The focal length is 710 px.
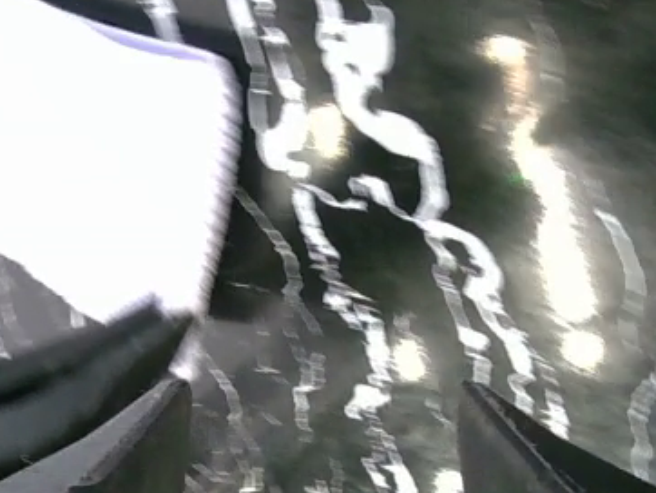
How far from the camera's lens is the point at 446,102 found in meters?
0.207

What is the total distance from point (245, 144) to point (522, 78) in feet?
0.342

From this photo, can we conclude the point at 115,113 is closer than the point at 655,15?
No

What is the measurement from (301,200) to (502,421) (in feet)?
0.492

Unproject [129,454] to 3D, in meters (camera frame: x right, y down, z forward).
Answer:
(-0.029, 0.030, 0.102)

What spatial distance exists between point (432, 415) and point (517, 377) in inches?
1.62

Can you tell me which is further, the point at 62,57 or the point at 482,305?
the point at 62,57

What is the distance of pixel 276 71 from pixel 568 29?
9.6cm

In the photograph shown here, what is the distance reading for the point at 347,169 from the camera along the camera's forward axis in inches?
9.30

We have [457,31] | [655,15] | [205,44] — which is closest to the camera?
[655,15]

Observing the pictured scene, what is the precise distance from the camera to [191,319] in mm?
279

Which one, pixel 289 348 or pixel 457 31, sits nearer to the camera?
pixel 457 31

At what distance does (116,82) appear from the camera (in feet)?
0.891

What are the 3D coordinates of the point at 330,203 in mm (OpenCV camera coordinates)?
(1, -14, 246)

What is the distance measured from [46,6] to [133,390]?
0.497 feet

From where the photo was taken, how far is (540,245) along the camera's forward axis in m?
0.207

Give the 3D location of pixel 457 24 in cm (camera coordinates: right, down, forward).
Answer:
(3.5, -6.0, 19.7)

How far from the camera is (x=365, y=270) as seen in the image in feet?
0.815

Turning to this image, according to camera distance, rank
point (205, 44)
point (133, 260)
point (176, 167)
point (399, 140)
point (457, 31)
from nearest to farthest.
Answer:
point (457, 31), point (399, 140), point (205, 44), point (176, 167), point (133, 260)

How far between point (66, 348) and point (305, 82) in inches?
4.72

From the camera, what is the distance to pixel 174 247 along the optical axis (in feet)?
0.916

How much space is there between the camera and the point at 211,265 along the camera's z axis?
0.294 meters

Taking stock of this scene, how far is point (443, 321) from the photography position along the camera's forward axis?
237 millimetres
